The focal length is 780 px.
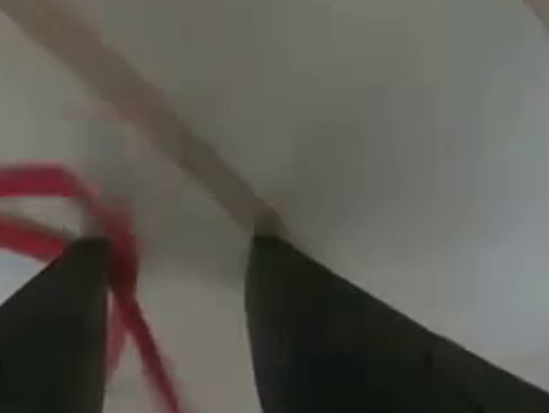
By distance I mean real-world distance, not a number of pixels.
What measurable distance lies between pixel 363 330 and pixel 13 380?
0.115 feet

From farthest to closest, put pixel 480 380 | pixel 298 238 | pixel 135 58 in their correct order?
pixel 298 238
pixel 135 58
pixel 480 380

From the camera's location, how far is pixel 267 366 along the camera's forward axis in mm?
100

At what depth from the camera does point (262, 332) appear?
3.98 inches

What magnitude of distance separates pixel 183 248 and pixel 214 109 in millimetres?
24

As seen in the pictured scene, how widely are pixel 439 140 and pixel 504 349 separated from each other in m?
0.04

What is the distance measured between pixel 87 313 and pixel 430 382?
34 millimetres

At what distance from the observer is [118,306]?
0.12 metres

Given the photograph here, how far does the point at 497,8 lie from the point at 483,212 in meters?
0.03

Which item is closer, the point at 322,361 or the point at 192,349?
the point at 322,361

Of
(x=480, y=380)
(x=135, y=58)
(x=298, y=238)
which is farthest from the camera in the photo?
(x=298, y=238)

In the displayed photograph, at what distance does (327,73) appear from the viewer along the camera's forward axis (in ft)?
0.32

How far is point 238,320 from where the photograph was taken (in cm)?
12.4

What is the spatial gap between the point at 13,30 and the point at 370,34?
43 millimetres

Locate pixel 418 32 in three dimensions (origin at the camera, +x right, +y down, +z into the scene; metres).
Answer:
(0.016, -0.021, 0.096)

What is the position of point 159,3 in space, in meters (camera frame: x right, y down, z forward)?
(-0.014, -0.024, 0.090)

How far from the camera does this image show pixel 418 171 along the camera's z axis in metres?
0.11

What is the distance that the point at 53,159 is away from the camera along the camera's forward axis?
0.10 m

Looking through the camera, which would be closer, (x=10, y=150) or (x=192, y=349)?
(x=10, y=150)

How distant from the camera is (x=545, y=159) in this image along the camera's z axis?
0.11m

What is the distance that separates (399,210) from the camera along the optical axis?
0.11 metres

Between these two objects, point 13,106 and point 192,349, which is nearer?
point 13,106

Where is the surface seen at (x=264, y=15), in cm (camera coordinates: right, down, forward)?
(-0.1, -2.3, 9.2)
